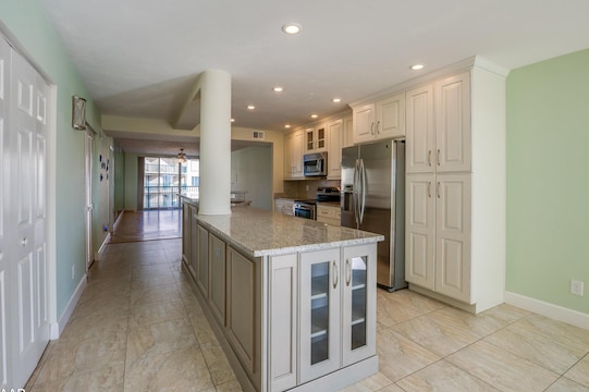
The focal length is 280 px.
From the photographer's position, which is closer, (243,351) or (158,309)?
(243,351)

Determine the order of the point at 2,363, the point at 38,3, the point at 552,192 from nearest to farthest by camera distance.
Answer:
the point at 2,363 < the point at 38,3 < the point at 552,192

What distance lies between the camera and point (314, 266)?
5.73ft

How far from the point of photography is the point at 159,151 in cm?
1103

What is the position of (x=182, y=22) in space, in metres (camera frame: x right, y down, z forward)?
(-0.83, -1.29, 2.01)

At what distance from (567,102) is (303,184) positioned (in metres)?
4.55

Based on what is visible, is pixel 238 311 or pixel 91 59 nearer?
pixel 238 311

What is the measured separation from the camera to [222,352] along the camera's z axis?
216cm

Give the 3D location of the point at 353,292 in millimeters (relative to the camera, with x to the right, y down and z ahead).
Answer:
(384, 631, 1917)

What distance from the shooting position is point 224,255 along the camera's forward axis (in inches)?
83.1

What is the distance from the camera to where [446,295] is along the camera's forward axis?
3042mm

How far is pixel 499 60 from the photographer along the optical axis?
2703mm

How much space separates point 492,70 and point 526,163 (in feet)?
3.28

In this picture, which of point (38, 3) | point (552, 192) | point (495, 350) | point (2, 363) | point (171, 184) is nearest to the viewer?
point (2, 363)

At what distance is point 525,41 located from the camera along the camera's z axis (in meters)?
2.33

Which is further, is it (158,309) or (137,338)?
(158,309)

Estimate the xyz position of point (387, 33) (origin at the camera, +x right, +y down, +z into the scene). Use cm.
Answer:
(72, -127, 217)

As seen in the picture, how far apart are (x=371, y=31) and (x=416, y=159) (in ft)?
5.32

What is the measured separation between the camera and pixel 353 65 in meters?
2.80

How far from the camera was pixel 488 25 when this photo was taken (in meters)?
2.08

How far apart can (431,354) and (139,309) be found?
264cm

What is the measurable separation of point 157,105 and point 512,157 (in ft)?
15.2

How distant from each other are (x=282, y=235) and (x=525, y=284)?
2.71 m
